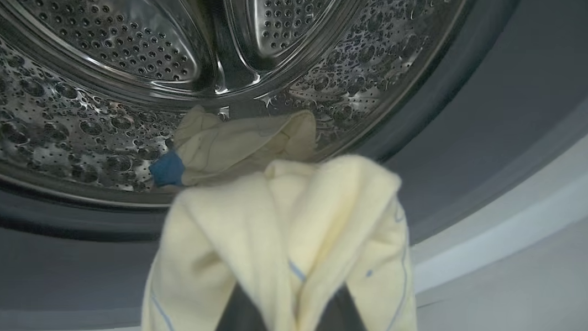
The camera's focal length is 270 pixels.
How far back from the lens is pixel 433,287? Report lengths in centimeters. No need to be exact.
21 cm.

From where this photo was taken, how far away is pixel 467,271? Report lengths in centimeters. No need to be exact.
20 cm.

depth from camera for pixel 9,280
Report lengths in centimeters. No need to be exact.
13 cm.

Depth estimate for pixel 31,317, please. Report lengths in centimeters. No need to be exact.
13 cm.

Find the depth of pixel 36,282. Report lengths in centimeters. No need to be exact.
14 cm.

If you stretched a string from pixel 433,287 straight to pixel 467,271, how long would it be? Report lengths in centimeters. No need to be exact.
3 cm.

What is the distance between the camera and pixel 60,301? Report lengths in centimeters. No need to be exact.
14 cm.

